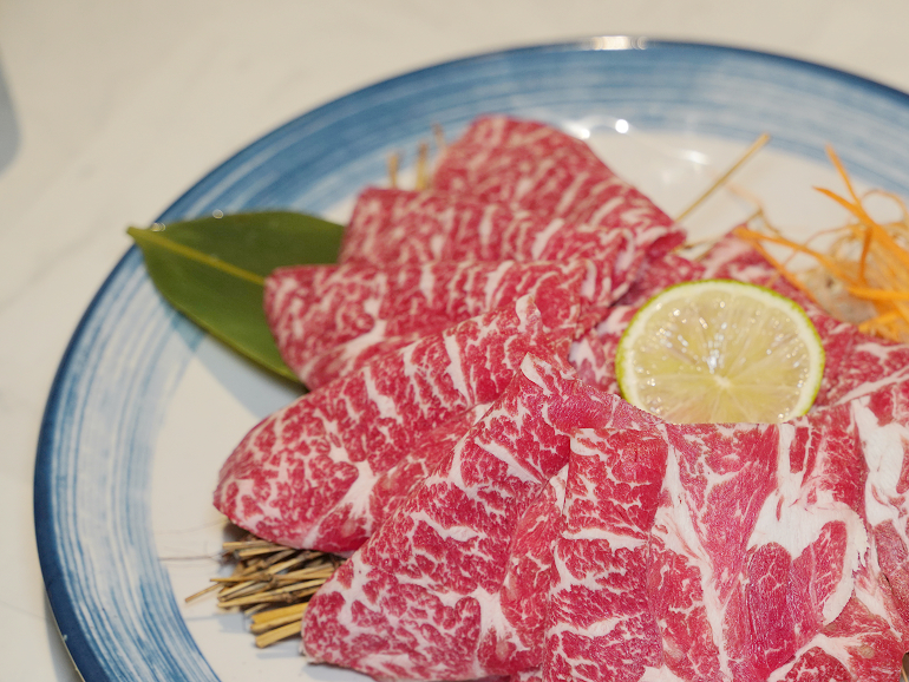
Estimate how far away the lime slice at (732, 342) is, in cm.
59.3
